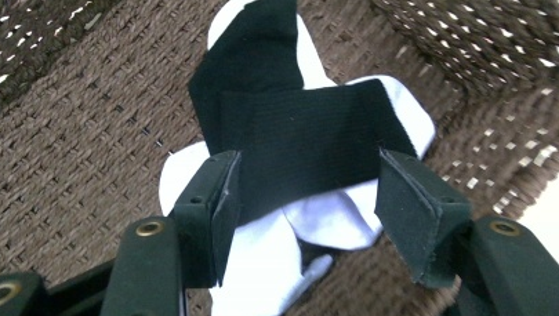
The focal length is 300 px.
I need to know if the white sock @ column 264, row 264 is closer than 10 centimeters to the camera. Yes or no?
no

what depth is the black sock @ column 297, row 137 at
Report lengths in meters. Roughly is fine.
roughly 0.20 meters

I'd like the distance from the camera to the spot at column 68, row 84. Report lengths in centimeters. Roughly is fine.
roughly 21 centimeters

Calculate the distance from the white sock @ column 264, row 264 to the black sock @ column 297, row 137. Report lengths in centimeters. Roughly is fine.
roughly 9 centimeters

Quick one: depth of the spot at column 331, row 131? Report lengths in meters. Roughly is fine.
roughly 0.20 meters

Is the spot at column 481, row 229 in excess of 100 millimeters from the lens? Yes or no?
no

